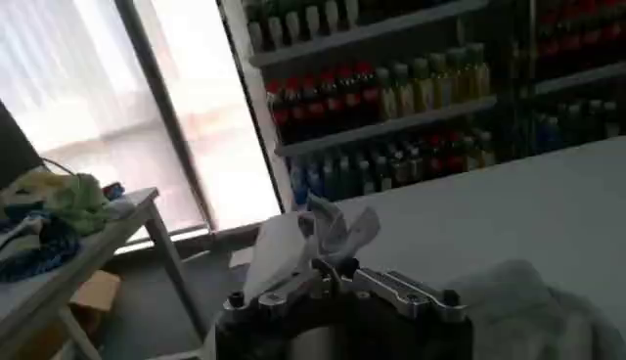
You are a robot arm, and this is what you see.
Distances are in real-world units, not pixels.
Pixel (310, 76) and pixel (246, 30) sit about 0.31 metres from each other.
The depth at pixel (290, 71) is 1.53 metres.
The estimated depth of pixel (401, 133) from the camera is 1.51 metres.
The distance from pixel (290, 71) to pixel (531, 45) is 0.95 metres.
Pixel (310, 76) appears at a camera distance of 1.35 metres.
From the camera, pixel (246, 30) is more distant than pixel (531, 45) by 0.19 metres.
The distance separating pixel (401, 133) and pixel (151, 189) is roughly 1.08 metres.
